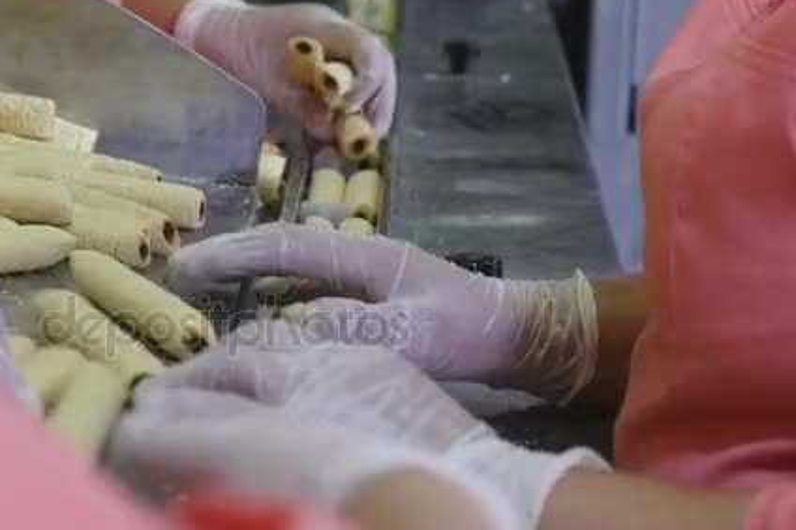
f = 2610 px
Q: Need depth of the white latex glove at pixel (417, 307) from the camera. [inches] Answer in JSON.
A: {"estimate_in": 47.3}
